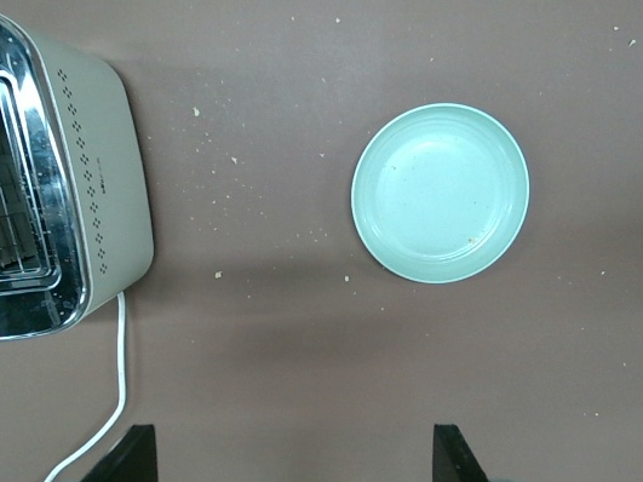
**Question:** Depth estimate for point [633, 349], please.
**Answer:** 57.9 cm

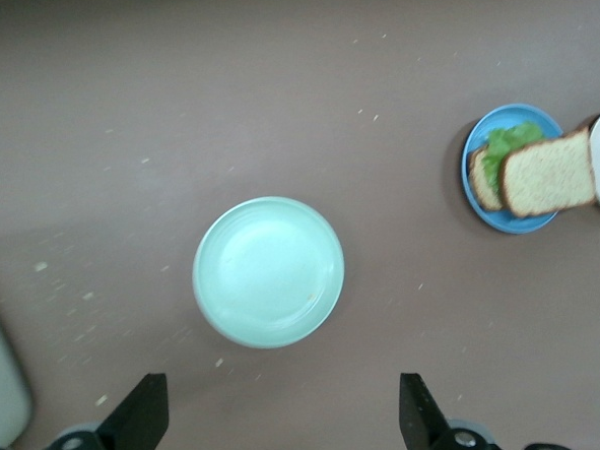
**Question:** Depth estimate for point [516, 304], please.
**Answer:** 62.4 cm

